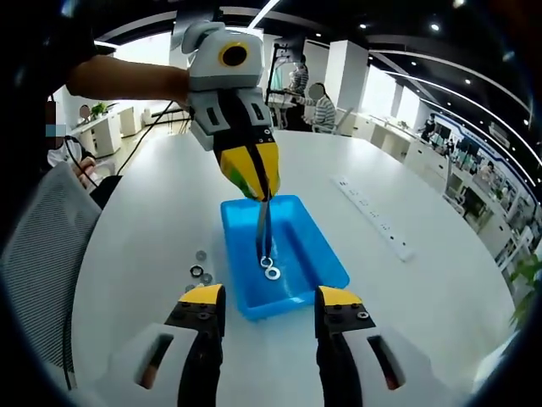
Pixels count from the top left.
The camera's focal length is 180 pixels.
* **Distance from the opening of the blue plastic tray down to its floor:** 2.0 inches
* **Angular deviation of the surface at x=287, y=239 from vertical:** 85°
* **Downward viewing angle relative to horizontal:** 38°
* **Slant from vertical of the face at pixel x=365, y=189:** 90°
